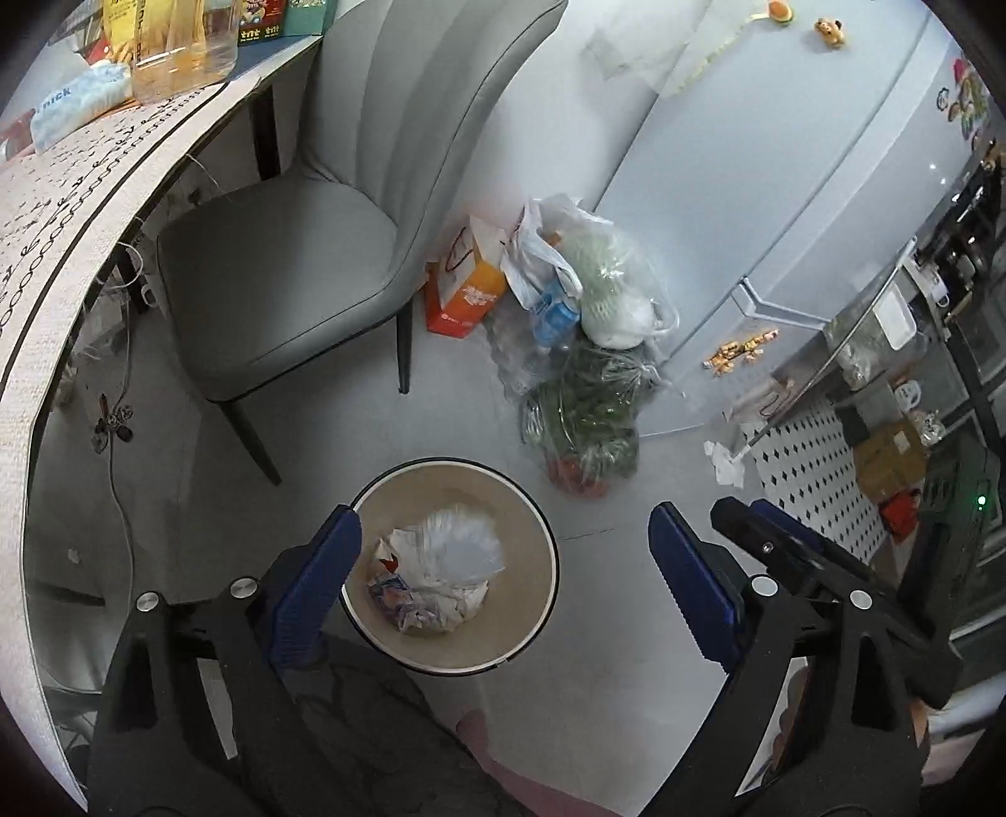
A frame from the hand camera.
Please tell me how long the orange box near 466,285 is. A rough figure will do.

about 32 cm

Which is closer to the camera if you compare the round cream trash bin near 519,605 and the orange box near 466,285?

the round cream trash bin

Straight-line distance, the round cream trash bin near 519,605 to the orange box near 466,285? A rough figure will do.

about 70 cm

